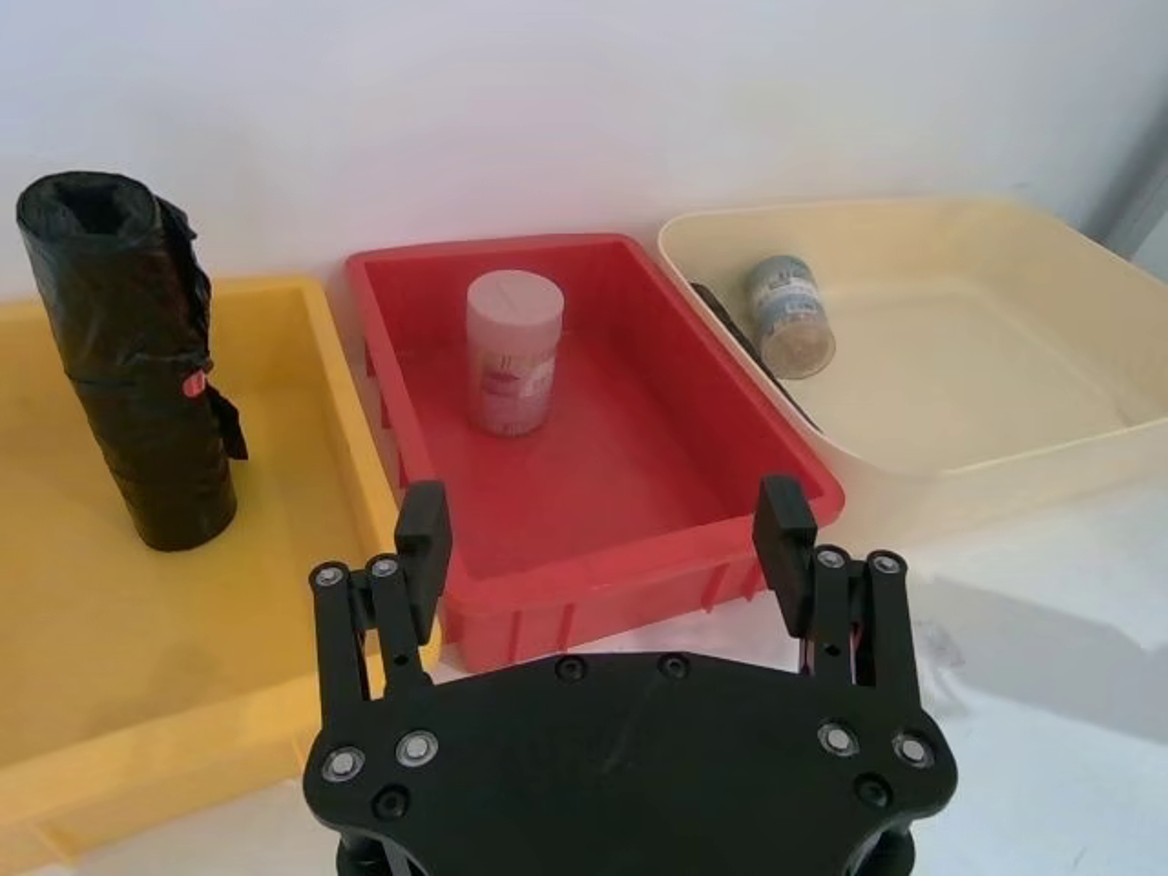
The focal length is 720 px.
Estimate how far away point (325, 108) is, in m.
0.35
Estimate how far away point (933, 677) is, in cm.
33.6
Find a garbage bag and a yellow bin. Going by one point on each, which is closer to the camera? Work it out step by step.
Garbage bag: pixel (123, 287), depth ≈ 23.7 cm
Yellow bin: pixel (159, 679), depth ≈ 28.5 cm
Depths: 23.7 < 28.5
Answer: garbage bag
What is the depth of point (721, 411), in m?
0.38
